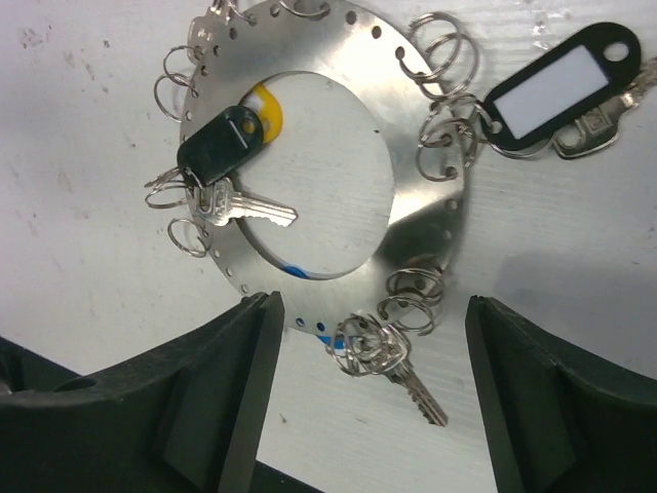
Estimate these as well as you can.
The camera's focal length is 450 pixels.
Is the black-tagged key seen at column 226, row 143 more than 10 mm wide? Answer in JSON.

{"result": true}

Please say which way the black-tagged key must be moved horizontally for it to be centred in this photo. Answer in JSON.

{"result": "right"}

